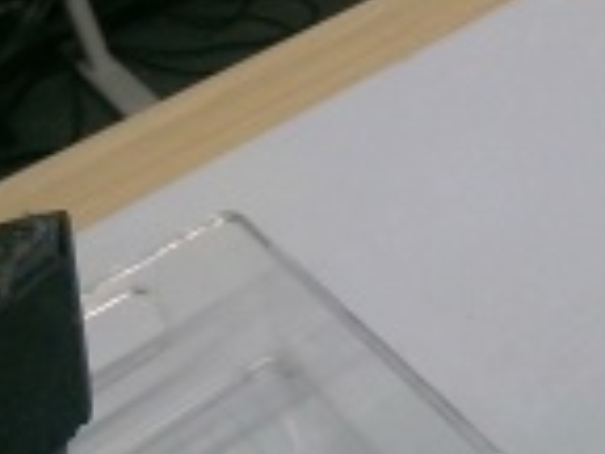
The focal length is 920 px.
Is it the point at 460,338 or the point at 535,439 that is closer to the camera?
the point at 535,439

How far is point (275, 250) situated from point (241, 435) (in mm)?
84

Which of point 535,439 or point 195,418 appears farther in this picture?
point 195,418

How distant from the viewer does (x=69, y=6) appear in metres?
1.777

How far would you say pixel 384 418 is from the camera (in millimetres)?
344

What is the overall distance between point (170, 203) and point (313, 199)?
0.071 metres

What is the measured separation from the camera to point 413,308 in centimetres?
37.7

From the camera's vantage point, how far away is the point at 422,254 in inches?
15.67

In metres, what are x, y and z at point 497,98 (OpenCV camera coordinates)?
(0.102, -0.067, 0.465)

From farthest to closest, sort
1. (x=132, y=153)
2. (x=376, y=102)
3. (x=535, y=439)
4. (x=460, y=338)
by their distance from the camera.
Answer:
1. (x=132, y=153)
2. (x=376, y=102)
3. (x=460, y=338)
4. (x=535, y=439)

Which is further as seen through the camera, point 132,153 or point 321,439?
point 132,153

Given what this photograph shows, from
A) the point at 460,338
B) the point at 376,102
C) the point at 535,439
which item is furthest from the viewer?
the point at 376,102

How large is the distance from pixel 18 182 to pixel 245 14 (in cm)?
153.4

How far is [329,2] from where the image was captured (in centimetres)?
197.9

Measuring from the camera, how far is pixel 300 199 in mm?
440

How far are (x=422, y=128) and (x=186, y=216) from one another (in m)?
0.123

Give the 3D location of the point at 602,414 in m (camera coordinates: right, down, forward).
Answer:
(0.109, 0.068, 0.323)

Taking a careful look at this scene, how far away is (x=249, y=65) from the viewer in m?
0.575

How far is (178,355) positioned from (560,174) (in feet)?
0.617

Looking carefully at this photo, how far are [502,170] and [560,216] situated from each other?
42mm

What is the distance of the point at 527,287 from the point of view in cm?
37.2

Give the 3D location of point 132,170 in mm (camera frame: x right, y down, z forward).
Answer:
(-90, -32, 517)

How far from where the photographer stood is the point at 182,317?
0.402 meters
